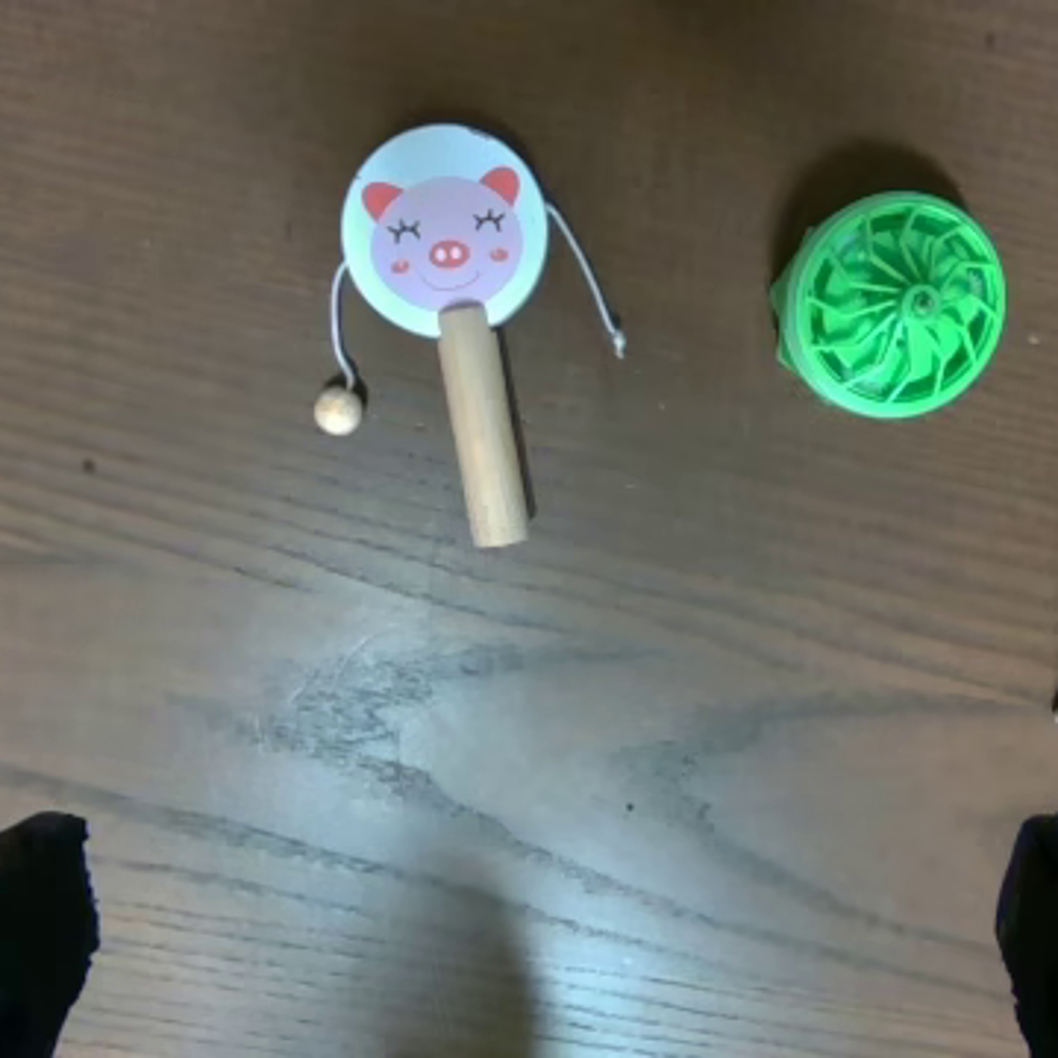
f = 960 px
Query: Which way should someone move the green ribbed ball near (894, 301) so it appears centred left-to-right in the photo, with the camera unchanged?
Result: left
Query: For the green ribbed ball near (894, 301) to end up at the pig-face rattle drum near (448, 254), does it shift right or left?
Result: left
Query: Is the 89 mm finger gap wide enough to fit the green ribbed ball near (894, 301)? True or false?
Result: true
